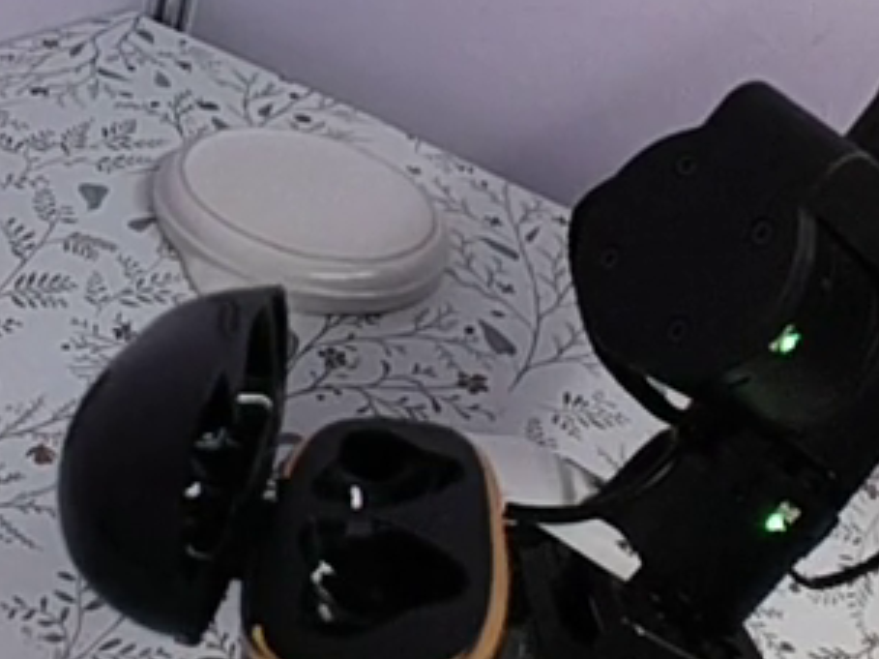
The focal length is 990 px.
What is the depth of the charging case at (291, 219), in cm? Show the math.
True size: about 17.4 cm
Endpoints: (153, 192), (446, 251)
Size in pixels = sqrt((446 - 153)^2 + (251 - 192)^2) = 299 px
Distance = focal length * true size / size in pixels = 990 * 17.4 / 299 = 57.6 cm
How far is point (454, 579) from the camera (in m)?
0.081
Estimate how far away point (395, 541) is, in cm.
8.5
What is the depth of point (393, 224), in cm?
58.3
